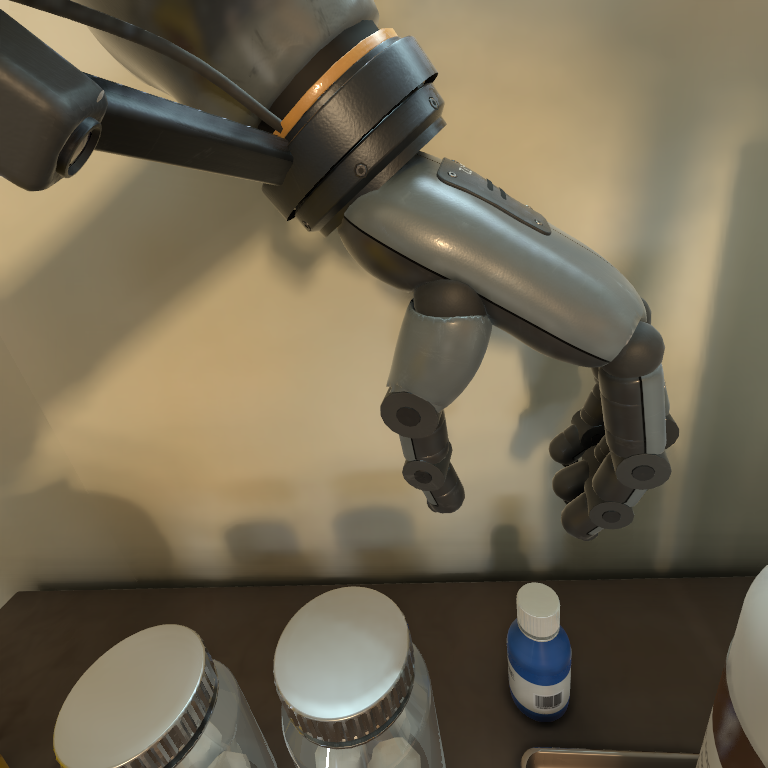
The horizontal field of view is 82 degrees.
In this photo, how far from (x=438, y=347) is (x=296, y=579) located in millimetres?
325

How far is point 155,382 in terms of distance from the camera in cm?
31.1

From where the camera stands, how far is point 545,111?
21.7 cm

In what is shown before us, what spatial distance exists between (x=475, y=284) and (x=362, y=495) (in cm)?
24.2

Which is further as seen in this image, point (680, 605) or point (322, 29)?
point (680, 605)

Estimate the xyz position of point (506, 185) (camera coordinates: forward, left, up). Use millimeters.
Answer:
(233, -65, 105)

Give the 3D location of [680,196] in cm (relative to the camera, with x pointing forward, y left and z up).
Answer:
(22.7, -15.3, 9.7)

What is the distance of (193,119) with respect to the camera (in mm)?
95

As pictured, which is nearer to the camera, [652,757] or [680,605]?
[652,757]

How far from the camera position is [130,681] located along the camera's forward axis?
0.194m

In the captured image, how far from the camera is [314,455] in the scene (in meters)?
0.325

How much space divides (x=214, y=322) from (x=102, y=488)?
192mm

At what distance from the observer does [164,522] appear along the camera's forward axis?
0.372m

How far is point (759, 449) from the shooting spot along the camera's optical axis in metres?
0.285

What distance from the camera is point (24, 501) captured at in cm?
37.9

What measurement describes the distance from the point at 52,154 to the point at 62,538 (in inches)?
17.27

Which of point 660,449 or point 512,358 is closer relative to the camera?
point 660,449

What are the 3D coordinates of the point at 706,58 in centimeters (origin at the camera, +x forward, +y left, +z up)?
(20.2, -14.8, 15.0)

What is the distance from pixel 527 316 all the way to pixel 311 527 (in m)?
0.285

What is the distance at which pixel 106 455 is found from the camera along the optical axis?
0.346 m

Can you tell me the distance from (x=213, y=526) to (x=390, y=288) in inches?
9.95

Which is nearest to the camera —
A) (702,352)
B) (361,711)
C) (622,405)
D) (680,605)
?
(622,405)

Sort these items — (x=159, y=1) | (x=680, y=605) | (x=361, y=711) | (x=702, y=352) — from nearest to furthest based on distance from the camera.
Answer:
(x=159, y=1), (x=361, y=711), (x=702, y=352), (x=680, y=605)
